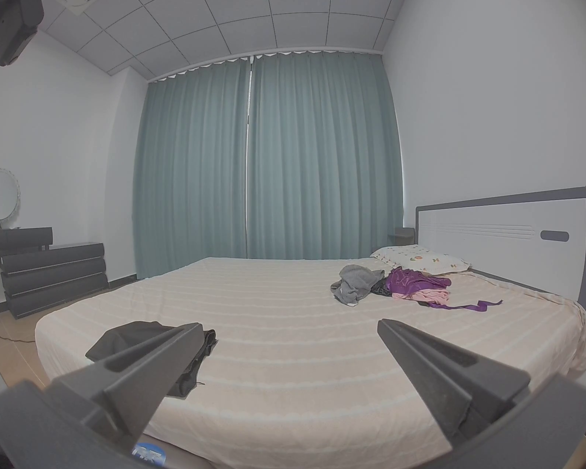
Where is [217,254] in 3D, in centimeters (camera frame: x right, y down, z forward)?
(-82.2, 22.5, 200.5)

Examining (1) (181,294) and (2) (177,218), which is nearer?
(1) (181,294)

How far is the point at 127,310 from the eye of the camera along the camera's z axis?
1.767 feet

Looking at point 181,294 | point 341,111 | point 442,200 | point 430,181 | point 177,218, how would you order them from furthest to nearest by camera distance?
point 177,218 → point 341,111 → point 430,181 → point 442,200 → point 181,294

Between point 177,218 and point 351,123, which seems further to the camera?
point 177,218

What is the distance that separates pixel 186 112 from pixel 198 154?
25.96 inches

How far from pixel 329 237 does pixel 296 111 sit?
1.413 meters

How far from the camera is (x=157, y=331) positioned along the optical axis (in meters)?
0.422

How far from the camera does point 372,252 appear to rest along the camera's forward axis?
1.979 m

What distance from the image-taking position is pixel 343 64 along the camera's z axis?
70.62 inches

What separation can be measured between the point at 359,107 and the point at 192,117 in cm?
197.8

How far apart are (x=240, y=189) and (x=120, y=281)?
190.8 cm

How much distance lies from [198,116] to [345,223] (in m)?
2.125

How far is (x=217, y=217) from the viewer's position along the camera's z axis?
6.487 ft

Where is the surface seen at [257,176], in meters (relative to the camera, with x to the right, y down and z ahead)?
(-0.366, -0.604, 1.927)

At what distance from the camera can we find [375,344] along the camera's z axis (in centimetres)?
44.7

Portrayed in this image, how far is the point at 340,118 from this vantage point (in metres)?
1.840

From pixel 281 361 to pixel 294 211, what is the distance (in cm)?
161.8

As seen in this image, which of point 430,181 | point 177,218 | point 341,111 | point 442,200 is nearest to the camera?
point 442,200

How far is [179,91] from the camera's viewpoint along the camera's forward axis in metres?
1.926

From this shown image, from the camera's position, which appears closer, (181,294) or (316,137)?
(181,294)

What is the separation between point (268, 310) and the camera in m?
0.670

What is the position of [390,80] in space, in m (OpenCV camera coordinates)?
(1.167, -1.805, 1.724)
